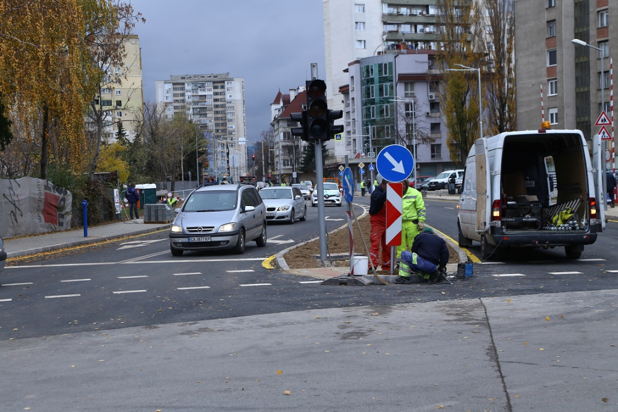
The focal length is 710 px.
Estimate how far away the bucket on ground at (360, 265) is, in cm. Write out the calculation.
Edges: (360, 255), (360, 275)
True span ≈ 33.7 cm
Span in the image = 275 - 255 = 20 px
Distance = focal length * true span / span in the image = 710 * 33.7 / 20 = 1196.4 cm
